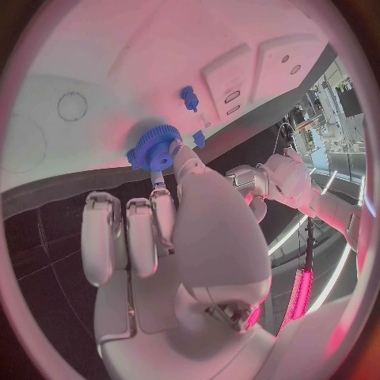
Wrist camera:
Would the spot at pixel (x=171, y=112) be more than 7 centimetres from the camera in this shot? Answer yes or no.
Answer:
Yes
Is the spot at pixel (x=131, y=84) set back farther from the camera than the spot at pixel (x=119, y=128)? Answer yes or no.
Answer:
No
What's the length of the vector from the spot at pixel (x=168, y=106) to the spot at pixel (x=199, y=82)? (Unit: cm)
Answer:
4.1
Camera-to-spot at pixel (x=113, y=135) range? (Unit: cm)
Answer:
9.9
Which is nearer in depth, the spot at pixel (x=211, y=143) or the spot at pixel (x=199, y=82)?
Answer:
spot at pixel (x=199, y=82)
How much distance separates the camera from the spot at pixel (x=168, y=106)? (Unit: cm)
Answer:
10.8
